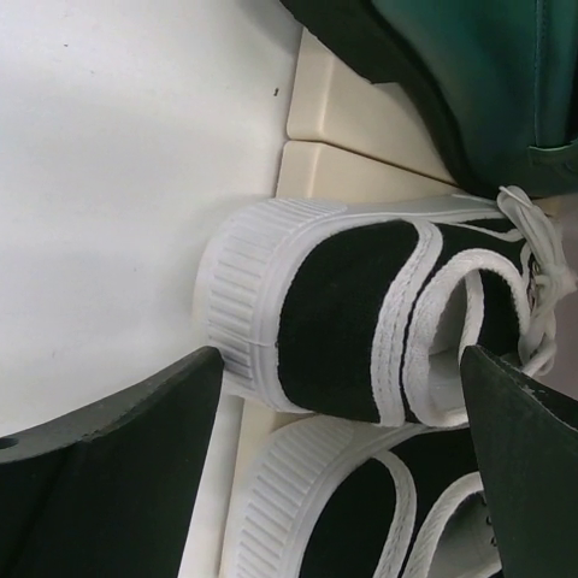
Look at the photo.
If the gripper was sweeping rightward in the camera view to line up with the green shoe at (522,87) and stopped now, which describes its error, stopped short or overshot?
a) overshot b) stopped short
Answer: b)
If the camera were pointing due north, would the green shoe be west or east of the black-and-white sneaker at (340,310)?
a) west b) east
Answer: b)
Would the green shoe have a smaller row number than the black-and-white sneaker in an image array where row 0 is the top?
a) no b) yes
Answer: b)
Suppose the wrist-camera picture is spun 180 degrees. Of the black-and-white sneaker or the green shoe, which ends up closer to the image's top?
a) the black-and-white sneaker b) the green shoe
Answer: a)
